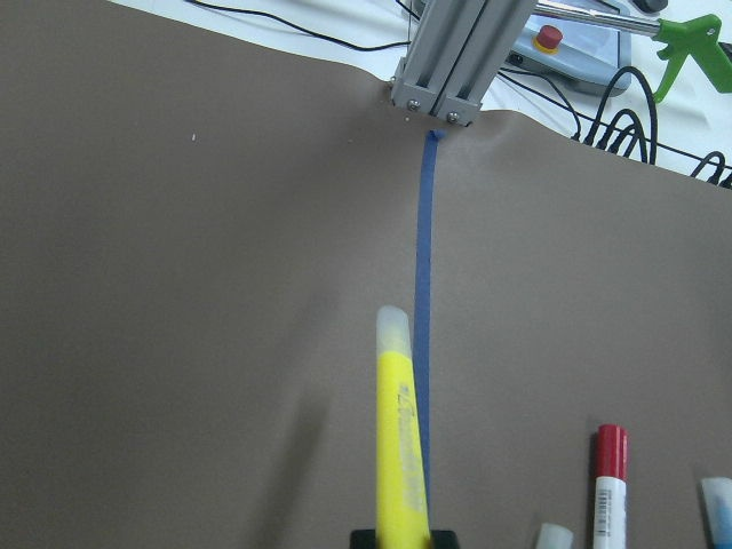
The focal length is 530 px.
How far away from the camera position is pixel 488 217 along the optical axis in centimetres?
37.5

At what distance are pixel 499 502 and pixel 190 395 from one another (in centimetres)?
16.4

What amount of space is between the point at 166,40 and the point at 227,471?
300 millimetres

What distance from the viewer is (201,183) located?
32.1 cm

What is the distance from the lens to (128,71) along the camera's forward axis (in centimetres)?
35.1

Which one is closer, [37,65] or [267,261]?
[267,261]

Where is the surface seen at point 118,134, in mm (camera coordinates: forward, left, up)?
(322, 150, 87)

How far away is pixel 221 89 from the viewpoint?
36.6 centimetres

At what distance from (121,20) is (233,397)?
0.287m

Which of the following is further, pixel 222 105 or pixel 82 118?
pixel 222 105

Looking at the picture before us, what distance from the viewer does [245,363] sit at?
0.271m

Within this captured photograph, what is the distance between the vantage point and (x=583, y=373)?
328 millimetres

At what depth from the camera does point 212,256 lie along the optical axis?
297 mm

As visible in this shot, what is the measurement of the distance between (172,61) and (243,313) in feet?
0.656

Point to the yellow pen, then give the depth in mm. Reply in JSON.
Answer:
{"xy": [398, 446], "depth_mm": 167}

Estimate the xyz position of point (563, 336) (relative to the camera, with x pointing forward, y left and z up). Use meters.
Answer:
(0.339, -0.126, -0.038)

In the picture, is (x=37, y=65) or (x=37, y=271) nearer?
(x=37, y=271)

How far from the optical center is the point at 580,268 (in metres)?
0.375
